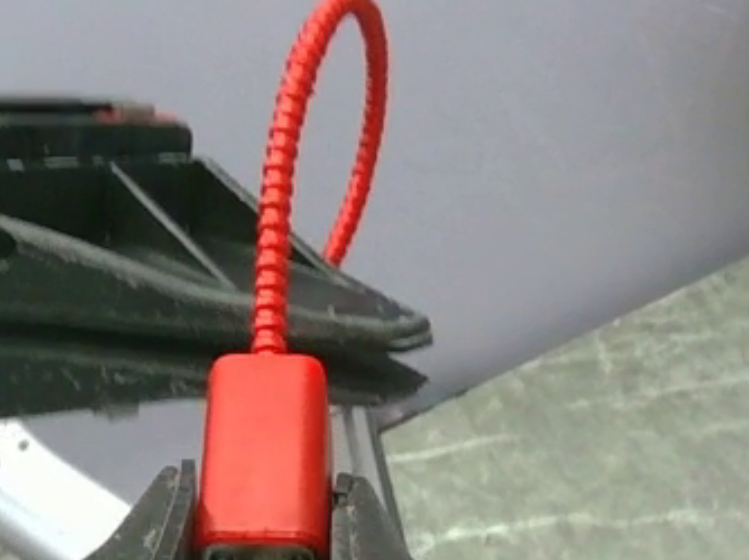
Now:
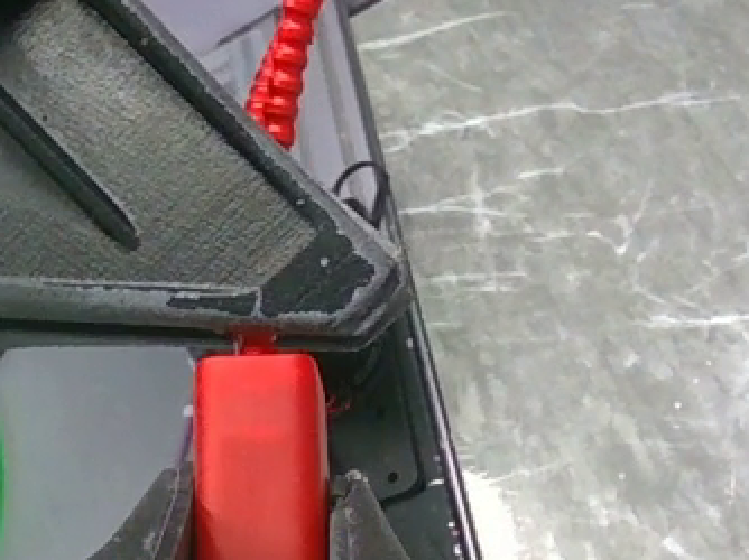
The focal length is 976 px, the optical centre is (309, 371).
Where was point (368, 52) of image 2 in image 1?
[397, 464]
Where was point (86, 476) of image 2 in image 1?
out of view
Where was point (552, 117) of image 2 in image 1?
[570, 527]
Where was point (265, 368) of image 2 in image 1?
moved
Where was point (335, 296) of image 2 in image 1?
moved
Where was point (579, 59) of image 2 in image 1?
[591, 477]
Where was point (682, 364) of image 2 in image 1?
out of view
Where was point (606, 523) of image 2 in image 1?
out of view
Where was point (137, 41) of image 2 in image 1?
moved
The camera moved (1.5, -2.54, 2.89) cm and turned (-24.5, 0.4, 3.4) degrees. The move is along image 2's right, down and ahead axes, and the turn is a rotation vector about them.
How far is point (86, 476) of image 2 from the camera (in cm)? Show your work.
In image 1: out of view, so can't triangulate
Estimated depth: about 66.5 cm
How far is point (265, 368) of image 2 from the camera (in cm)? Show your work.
In image 1: it moved, so can't triangulate
Estimated depth: about 13.2 cm
